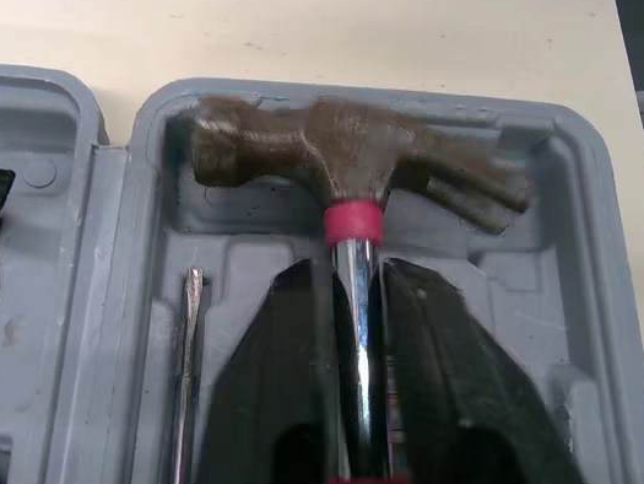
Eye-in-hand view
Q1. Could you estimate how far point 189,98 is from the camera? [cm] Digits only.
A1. 12

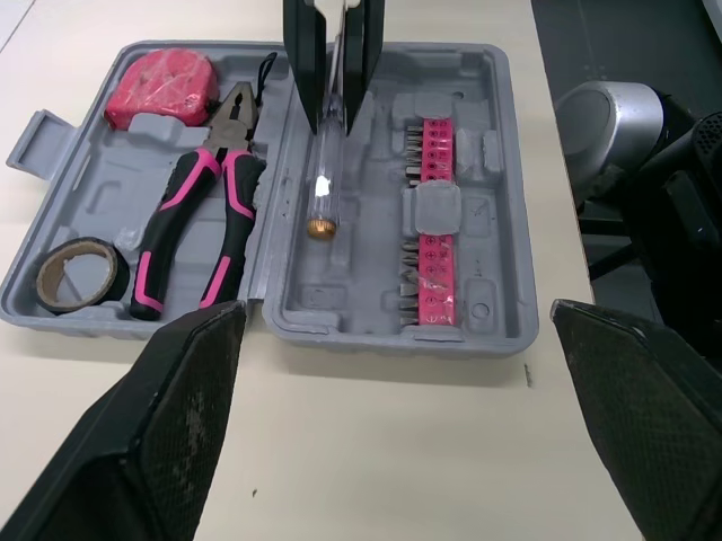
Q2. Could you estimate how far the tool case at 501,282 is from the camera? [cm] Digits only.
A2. 21

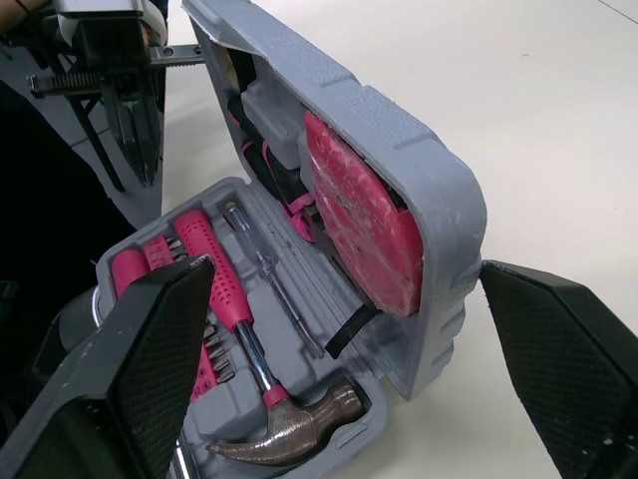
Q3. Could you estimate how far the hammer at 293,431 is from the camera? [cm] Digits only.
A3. 17

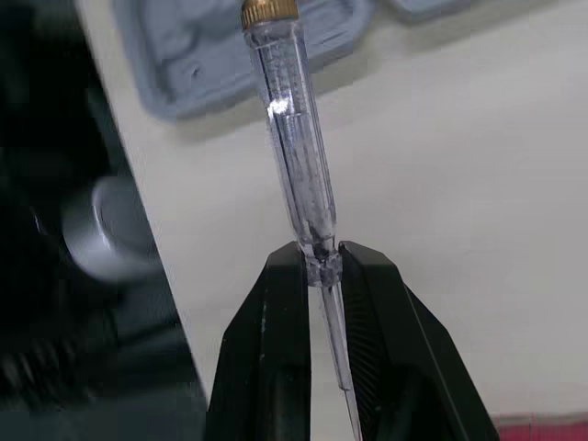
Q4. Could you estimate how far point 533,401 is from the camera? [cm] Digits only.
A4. 16

